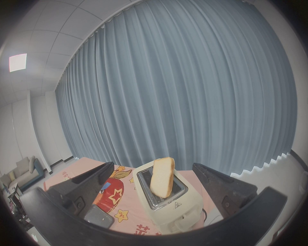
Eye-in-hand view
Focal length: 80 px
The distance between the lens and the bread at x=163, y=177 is 17.3 cm.
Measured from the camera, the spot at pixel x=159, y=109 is 83.8 cm away.
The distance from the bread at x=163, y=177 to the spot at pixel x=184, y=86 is 78.5 cm.
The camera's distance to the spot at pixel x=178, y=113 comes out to 79.2 cm.
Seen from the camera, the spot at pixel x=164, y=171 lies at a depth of 18.1 cm.
